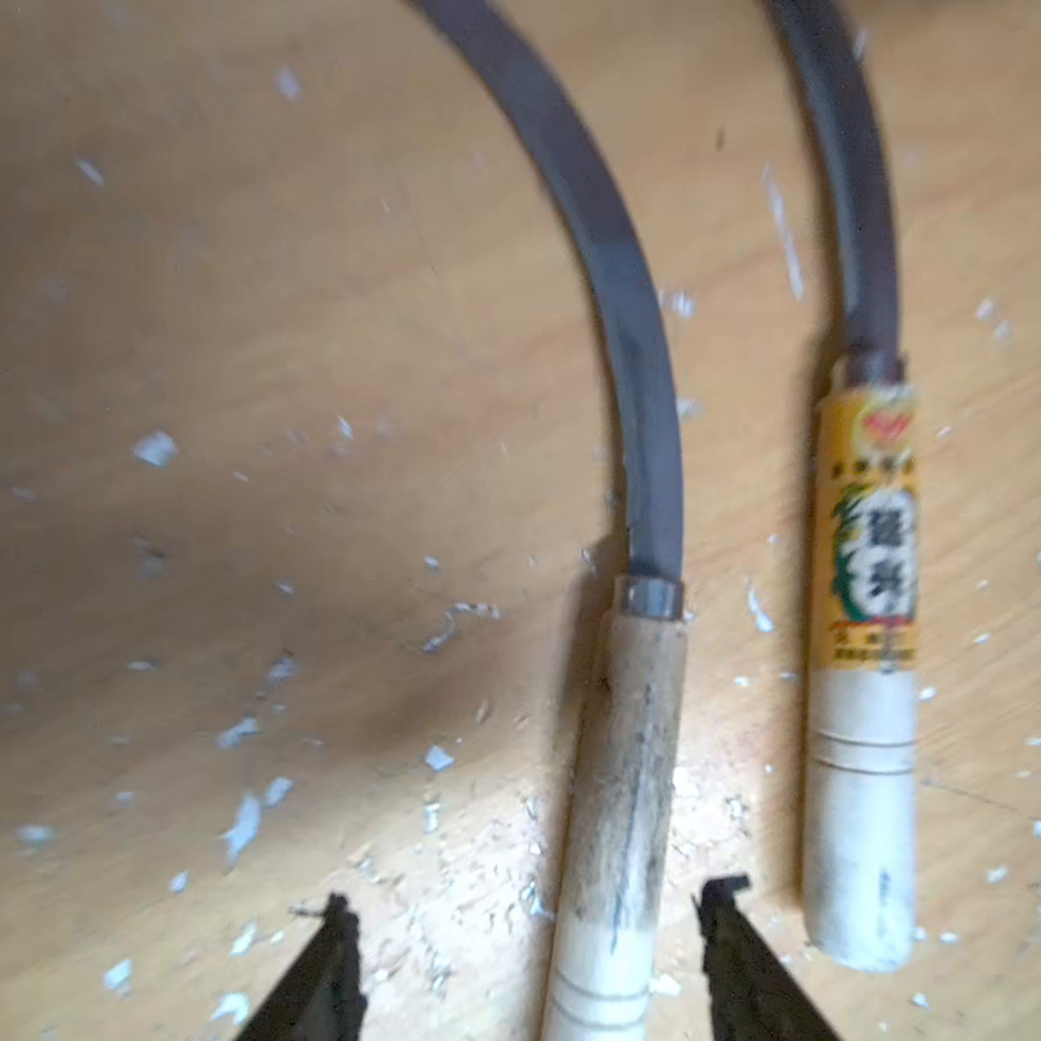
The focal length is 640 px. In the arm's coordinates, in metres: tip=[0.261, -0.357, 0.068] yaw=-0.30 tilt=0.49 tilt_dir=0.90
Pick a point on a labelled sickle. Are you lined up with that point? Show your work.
Labelled sickle: pixel (868, 555)
Going straight down, the gripper lands at: (475, 799)
Offset right in the image: about 0.088 m
Offset up in the image: about 0.054 m
Image right, in the arm's axes = (cos(yaw), sin(yaw)) = (cos(-0.30), sin(-0.30)) = (0.955, -0.296)
Image up, in the arm's axes = (-sin(yaw), cos(yaw)) = (0.296, 0.955)
Move = offset right * image right + offset up * image up = 0.088 * (0.955, -0.296) + 0.054 * (0.296, 0.955) = (0.100, 0.026) m
New position = tip + move = (0.261, -0.357) + (0.100, 0.026) = (0.361, -0.331) m
Length of the move = sqrt(0.100^2 + 0.026^2) = 0.103 m
Lined up (within 0.02 m)? 0.103 >= 0.02, so no
